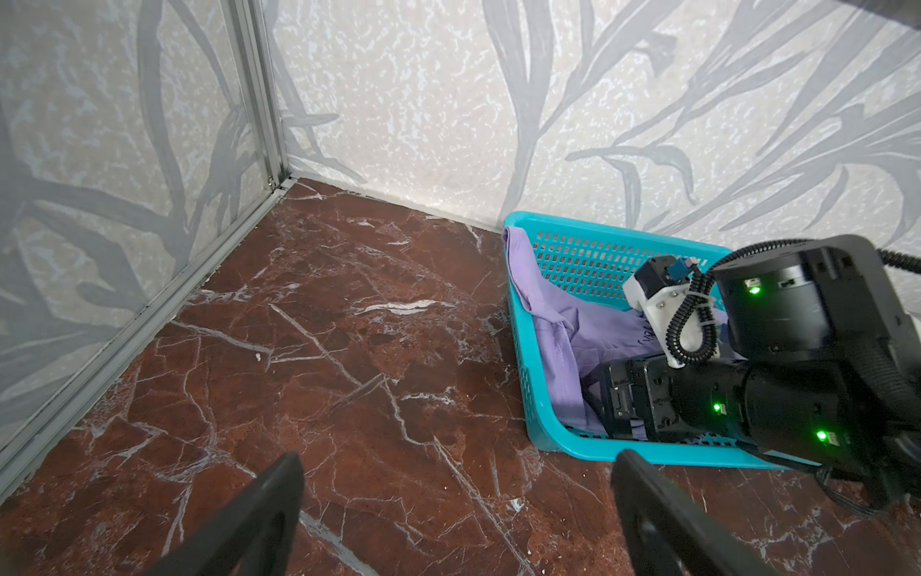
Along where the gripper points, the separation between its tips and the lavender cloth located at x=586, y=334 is 24.8 cm.
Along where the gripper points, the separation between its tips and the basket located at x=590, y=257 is 34.2 cm.
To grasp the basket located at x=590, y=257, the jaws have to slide right.
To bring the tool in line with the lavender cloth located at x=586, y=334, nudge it right.
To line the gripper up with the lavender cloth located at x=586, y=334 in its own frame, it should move 15.2 cm to the right and 12.6 cm down.
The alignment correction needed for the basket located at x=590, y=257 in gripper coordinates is 18.2 cm to the right and 7.3 cm down.
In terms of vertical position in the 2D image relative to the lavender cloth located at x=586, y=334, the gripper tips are further down.
